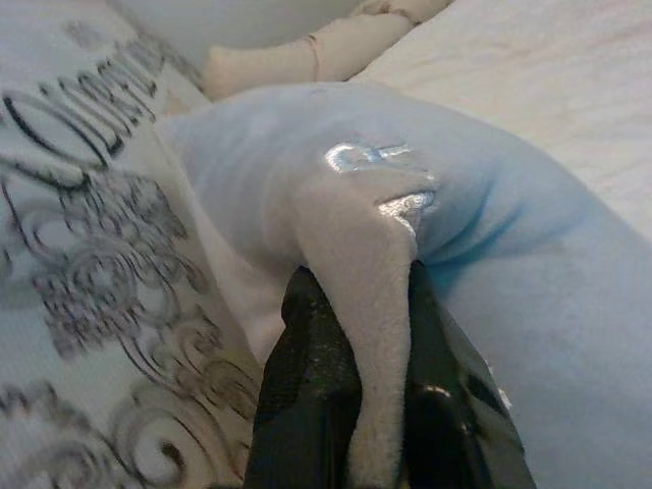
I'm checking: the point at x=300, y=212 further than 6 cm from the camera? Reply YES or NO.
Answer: YES.
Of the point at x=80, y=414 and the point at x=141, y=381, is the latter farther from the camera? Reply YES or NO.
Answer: YES.
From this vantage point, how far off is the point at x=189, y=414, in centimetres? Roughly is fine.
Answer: About 16 cm.
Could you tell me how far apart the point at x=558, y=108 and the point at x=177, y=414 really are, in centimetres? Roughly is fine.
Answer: About 56 cm.
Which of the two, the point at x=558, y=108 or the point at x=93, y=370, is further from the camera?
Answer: The point at x=558, y=108.
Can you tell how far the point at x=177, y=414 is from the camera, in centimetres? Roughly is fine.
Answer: About 16 cm.
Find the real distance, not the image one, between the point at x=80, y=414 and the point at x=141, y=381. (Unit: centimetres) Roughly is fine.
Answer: About 3 cm.
